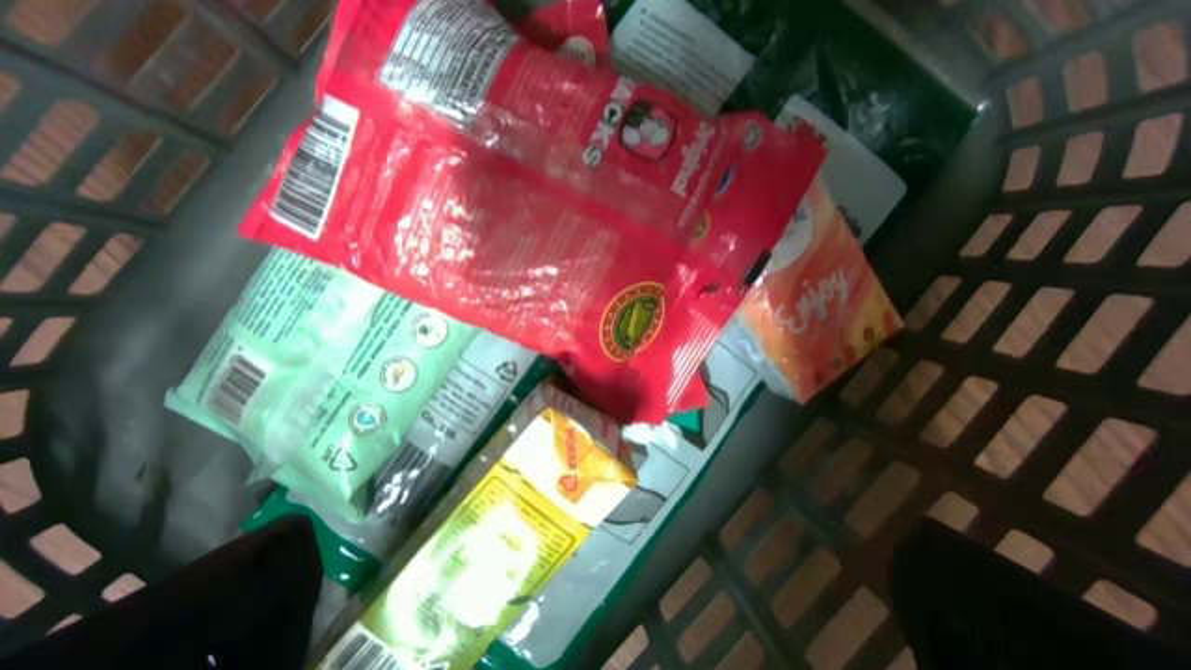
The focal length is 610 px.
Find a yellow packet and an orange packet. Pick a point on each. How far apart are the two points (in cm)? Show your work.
Yellow packet: pixel (495, 548), depth ≈ 18.4 cm
Orange packet: pixel (817, 306), depth ≈ 21.2 cm
Offset in the image plane ≈ 13.2 cm
Depth offset = 21.2 - 18.4 = 2.8 cm
Distance = √(offset in the image plane² + depth offset²) = √(13.2² + 2.8²) = 13.5 cm
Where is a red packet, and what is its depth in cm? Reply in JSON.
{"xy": [540, 205], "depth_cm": 18.3}
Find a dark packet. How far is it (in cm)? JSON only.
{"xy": [847, 84], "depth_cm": 23.4}
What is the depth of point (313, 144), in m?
0.188
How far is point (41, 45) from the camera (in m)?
0.135
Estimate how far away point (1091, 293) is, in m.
0.176
